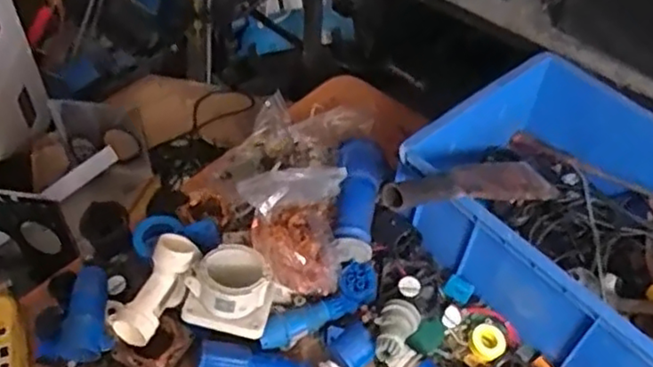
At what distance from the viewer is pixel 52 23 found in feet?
5.492

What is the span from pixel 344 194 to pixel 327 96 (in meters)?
0.295

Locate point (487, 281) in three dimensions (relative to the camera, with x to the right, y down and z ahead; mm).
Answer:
(228, 137, 921)

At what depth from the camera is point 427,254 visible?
94.7 centimetres

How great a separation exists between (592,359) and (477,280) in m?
0.180

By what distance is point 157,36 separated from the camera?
2191 mm

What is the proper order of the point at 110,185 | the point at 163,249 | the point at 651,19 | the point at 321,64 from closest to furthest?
the point at 163,249
the point at 651,19
the point at 110,185
the point at 321,64

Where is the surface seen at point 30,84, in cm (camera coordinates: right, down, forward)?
(-63.9, -21.4, 141.2)

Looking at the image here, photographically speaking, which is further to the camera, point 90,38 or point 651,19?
point 90,38

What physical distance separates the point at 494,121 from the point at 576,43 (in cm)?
19.5

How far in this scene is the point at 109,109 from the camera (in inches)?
55.08

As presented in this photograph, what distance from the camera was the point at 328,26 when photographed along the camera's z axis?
176.7 cm

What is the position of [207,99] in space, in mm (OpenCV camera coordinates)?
(-282, -200, 1552)

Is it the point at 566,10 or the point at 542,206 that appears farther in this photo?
the point at 566,10

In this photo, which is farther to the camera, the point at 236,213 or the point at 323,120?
the point at 323,120

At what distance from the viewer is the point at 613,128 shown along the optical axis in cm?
104.9

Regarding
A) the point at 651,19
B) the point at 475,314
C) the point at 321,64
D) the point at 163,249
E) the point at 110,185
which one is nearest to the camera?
the point at 163,249

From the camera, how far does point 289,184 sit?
81.1 cm

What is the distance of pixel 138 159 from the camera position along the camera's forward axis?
1415 mm

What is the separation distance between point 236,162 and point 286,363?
384 millimetres

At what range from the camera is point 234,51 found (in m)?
1.832

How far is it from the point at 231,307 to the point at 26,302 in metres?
0.311

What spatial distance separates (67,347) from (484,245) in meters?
0.565
